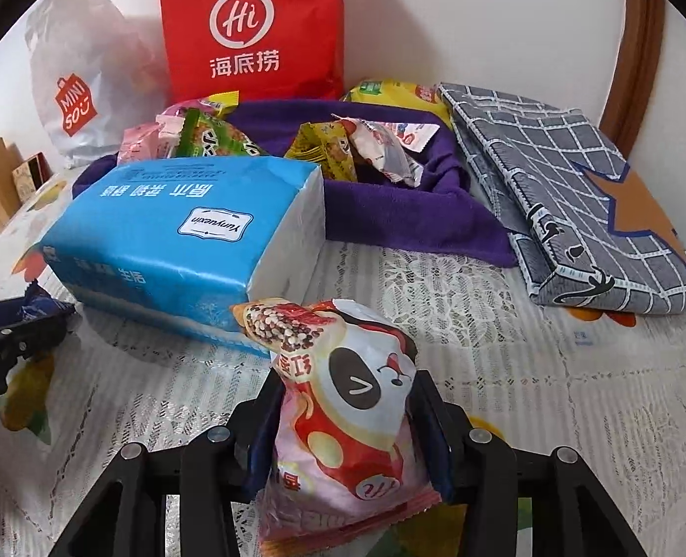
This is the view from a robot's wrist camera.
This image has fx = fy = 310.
How far does the pink-and-red snack bag near (345,422) sit from the blue tissue pack near (185,231)?
Options: 3.4 in | 2.4 in
3.4 in

How much distance separates the camera from the folded grey checked cloth near (567,184)?
Options: 8.9 in | 18.9 in
8.9 in

Distance of the pink-and-red snack bag near (345,422) from the lens?
Options: 4.2 in | 2.9 in
2.9 in

